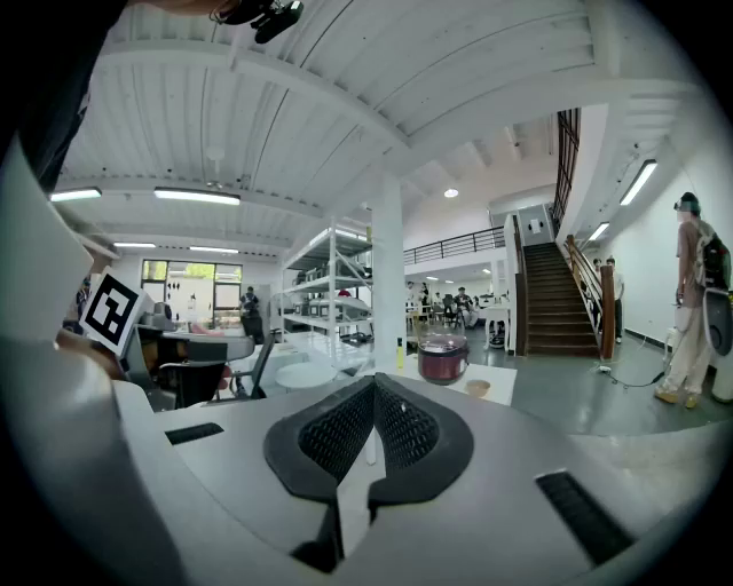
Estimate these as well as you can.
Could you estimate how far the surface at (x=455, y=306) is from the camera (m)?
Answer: 5.60
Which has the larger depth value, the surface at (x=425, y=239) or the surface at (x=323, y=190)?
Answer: surface at (x=425, y=239)
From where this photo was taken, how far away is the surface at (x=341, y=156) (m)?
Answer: 1.67
